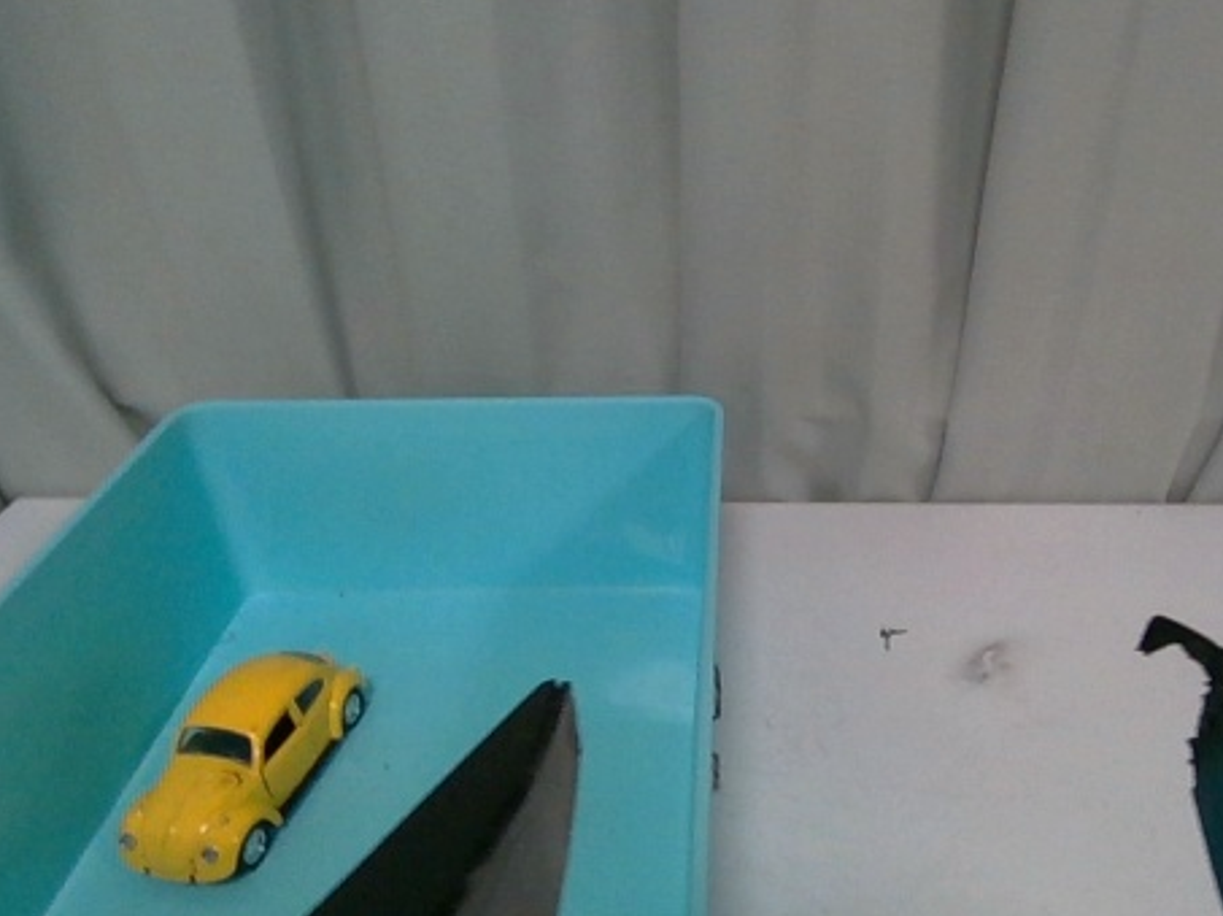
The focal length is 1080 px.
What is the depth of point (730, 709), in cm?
45.7
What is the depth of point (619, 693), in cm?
45.9
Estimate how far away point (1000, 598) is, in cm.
52.5
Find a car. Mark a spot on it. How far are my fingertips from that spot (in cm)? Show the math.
Where the fingertips would meet: at (860, 688), depth ≈ 10.2 cm
Car: at (255, 741), depth ≈ 38.2 cm
Forward = object depth - fingertip depth = 38.2 - 10.2 = 28.0 cm
Right of the fingertips ≈ -19.1 cm
Down from the fingertips ≈ 7.9 cm
Distance = √(forward² + right² + down²) = √(28.0² + (-19.1)² + 7.9²) = 34.8 cm
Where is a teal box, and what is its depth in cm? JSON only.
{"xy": [476, 552], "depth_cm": 50.7}
